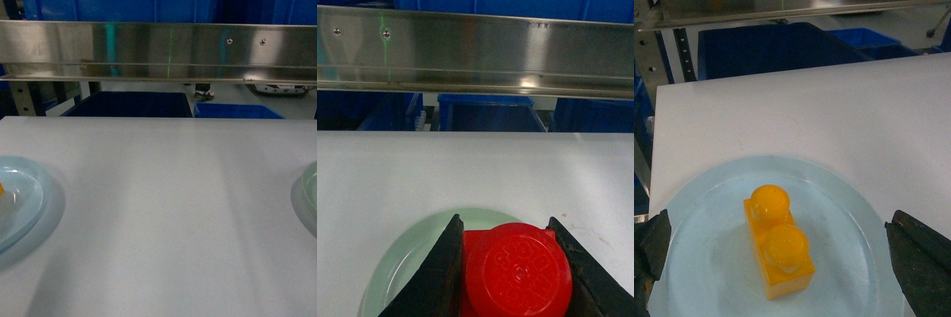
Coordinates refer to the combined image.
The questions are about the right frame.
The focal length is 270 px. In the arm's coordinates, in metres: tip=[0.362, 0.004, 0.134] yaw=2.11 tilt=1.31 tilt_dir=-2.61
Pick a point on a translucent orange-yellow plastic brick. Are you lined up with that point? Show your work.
Translucent orange-yellow plastic brick: pixel (778, 241)
Spot straight below the gripper: (772, 295)
Gap right in the picture ≈ 0.005 m
Gap up in the picture ≈ 0.022 m
Picture right, in the arm's axes = (cos(yaw), sin(yaw)) = (cos(2.11), sin(2.11)) = (-0.513, 0.858)
Picture up, in the arm's axes = (-sin(yaw), cos(yaw)) = (-0.858, -0.513)
Move = gap right · picture right + gap up · picture up = 0.005 · (-0.513, 0.858) + 0.022 · (-0.858, -0.513) = (-0.021, -0.007) m
Target = tip + move = (0.362, 0.004) + (-0.021, -0.007) = (0.341, -0.003) m
Length of the move = √((-0.021)² + (-0.007)²) = 0.022 m
Lined up (within 0.02 m)? 0.022 ≥ 0.02, so no
